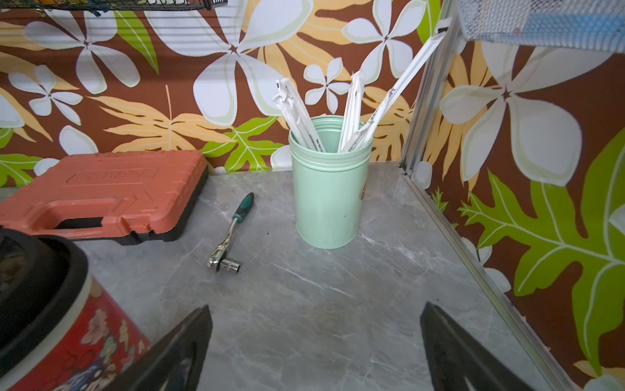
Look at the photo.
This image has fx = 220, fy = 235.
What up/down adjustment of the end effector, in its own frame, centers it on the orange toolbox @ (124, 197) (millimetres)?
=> down by 66mm
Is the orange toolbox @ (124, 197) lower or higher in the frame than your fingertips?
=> higher
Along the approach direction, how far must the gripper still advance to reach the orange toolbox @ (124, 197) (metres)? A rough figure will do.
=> approx. 0.24m
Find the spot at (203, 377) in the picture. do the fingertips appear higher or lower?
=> higher
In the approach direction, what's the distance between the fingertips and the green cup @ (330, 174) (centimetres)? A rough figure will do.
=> approx. 18cm
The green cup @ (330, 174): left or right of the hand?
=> right
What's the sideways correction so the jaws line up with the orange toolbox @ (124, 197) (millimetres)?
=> left by 291mm
